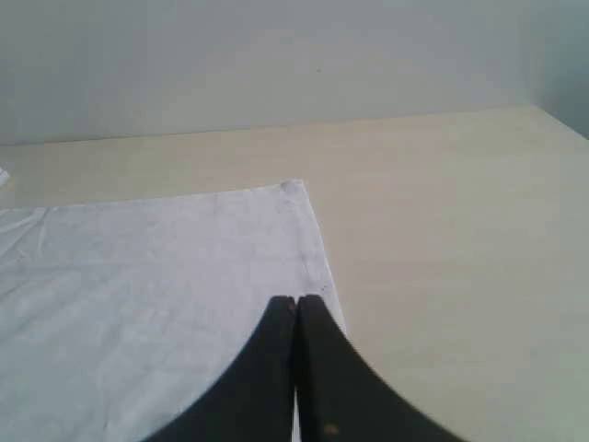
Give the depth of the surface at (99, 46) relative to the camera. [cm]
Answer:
Roughly 58.4 centimetres
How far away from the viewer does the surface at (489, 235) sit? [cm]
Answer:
Roughly 43.7 centimetres
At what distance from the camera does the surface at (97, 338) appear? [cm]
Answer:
Roughly 35.1 centimetres
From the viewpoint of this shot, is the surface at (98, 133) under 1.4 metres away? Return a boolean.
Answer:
True
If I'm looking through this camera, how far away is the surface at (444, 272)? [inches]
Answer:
Roughly 15.6 inches
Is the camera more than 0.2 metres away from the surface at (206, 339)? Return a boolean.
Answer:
True
